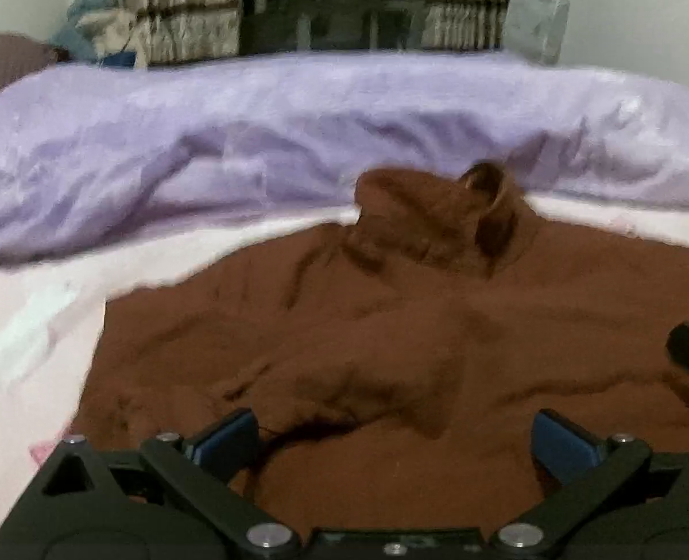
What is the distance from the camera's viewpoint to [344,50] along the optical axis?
3.17 m

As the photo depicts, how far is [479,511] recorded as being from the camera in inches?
4.66

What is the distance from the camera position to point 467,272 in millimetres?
267

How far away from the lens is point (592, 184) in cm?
41.2

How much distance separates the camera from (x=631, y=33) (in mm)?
1346

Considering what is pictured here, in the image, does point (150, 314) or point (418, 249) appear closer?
point (150, 314)

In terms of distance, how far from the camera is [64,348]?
258 mm

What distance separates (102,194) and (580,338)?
0.42m

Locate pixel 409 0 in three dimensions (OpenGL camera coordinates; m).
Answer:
(0.420, 2.163, -2.777)

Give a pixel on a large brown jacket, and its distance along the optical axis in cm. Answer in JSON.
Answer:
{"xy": [443, 336], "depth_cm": 17.6}

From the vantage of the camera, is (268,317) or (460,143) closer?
(268,317)

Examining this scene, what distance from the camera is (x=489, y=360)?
164 millimetres

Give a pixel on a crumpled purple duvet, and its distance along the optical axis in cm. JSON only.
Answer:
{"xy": [301, 123], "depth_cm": 43.0}

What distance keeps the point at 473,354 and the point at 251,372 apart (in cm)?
9.3

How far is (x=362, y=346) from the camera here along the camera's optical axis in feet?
0.57

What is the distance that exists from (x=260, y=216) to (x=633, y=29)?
6.315 feet

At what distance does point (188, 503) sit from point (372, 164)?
386mm

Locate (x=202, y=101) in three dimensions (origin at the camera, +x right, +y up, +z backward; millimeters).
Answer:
(-216, 264, -575)

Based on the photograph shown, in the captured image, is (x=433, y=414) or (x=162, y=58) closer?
(x=433, y=414)

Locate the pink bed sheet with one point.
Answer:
[2, 347]
